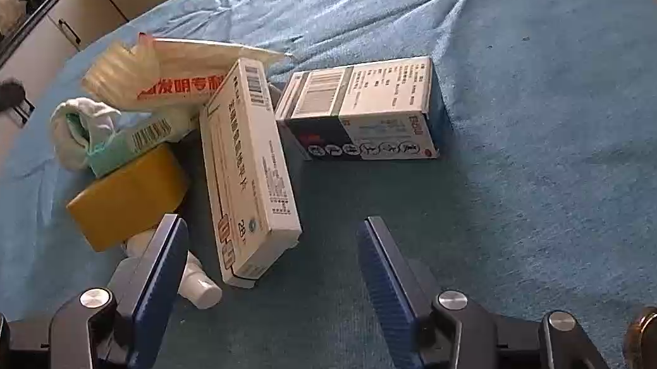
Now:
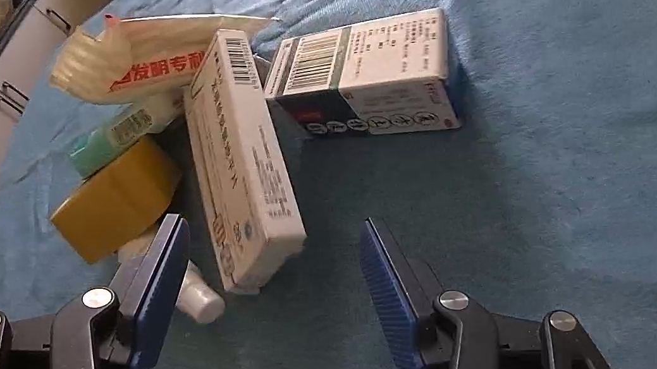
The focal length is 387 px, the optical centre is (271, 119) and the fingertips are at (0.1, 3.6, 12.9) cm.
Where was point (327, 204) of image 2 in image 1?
[320, 215]
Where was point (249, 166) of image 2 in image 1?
[258, 172]
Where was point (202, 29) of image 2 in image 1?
[224, 56]
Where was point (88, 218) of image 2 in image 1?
[103, 210]
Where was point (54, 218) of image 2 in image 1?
[69, 207]
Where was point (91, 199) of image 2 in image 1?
[107, 194]
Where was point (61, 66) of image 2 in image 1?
[95, 71]
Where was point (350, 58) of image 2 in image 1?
[350, 92]
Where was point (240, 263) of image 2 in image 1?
[241, 255]
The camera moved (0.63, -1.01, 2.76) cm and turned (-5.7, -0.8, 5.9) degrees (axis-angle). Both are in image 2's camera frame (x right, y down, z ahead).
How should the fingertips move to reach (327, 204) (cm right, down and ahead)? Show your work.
Match in image 1: (320, 215)
Lens distortion: small
Corrected for the turn = (320, 215) rotated by (5.7, 0.8, -5.9) degrees = (332, 170)
Shift in y = 170 − 204 = -34 px
Pixels from centre = 170 − 119 = 51 px
Depth = (focal length × move down − pixels from centre × move ahead) ÷ shift = (387 × (-1.01) − 51 × 2.76) ÷ (-34) = (-390.87 − 140.76) ÷ (-34) = -531.63 ÷ (-34) = 15.6 cm
Right of the camera = (x − centre x) × depth ÷ focal length = (327 − 271) × 15.6 ÷ 387 = 2.3 cm
Down from the camera = (y − centre y) × depth ÷ focal length = (204 − 119) × 15.6 ÷ 387 = 3.4 cm
From the fingertips = (right, down, depth) − fingertips = (2.3, 3.4, 15.6) − (0.1, 3.6, 12.9) = (2.2, -0.2, 2.7) cm
If I closed now, would that point be between the fingertips? no
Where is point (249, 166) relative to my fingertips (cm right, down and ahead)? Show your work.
Match in image 1: (258, 172)
Lens distortion: small
Corrected for the turn = (258, 172) rotated by (5.7, 0.8, -5.9) degrees = (267, 134)
Shift in y = 134 − 166 = -32 px
Pixels from centre = 134 − 119 = 15 px
Depth = (focal length × move down − pixels from centre × move ahead) ÷ shift = (387 × (-1.01) − 15 × 2.76) ÷ (-32) = (-390.87 − 41.4) ÷ (-32) = -432.27 ÷ (-32) = 13.5 cm
Right of the camera = (x − centre x) × depth ÷ focal length = (249 − 271) × 13.5 ÷ 387 = -0.8 cm
Down from the camera = (y − centre y) × depth ÷ focal length = (166 − 119) × 13.5 ÷ 387 = 1.6 cm
From the fingertips = (right, down, depth) − fingertips = (-0.8, 1.6, 13.5) − (0.1, 3.6, 12.9) = (-0.9, -2.0, 0.6) cm
If I closed now, would that point be between the fingertips? maybe
